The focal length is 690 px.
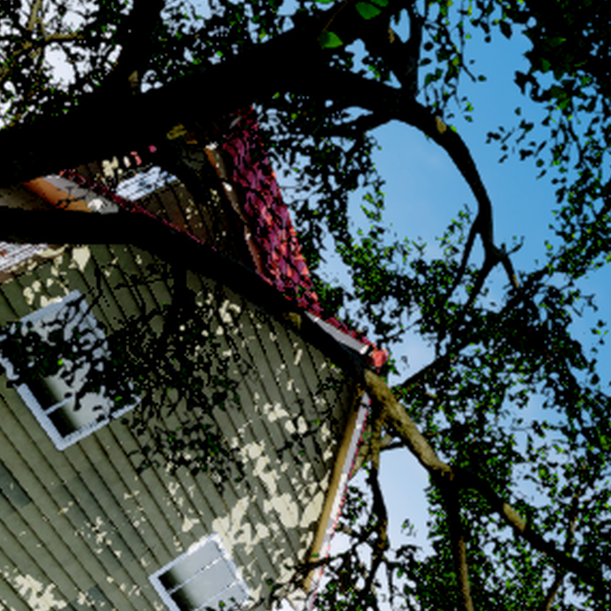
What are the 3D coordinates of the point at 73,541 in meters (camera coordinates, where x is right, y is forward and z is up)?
(-3.67, 10.45, -3.77)

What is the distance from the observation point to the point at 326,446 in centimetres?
1265

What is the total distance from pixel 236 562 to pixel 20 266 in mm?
6496

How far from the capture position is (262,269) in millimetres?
11364

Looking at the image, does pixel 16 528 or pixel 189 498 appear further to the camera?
pixel 189 498

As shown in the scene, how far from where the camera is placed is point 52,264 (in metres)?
9.37

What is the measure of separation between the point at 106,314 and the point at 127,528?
3.66m

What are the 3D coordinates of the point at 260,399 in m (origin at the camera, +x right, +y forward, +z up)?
(-0.77, 11.60, -1.67)

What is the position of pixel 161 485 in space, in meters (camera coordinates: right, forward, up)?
(-2.37, 11.03, -3.02)

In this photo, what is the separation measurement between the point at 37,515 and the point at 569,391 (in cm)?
843

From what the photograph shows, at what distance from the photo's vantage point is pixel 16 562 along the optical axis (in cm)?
1004

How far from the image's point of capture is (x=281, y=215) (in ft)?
40.1

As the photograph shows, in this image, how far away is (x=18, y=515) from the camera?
32.5ft

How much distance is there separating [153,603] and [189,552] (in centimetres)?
112

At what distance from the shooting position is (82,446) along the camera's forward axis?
33.3 ft

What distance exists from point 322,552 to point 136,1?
32.5 feet

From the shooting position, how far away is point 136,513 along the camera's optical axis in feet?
35.8

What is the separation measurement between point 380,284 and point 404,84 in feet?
102

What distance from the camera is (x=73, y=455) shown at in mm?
10125
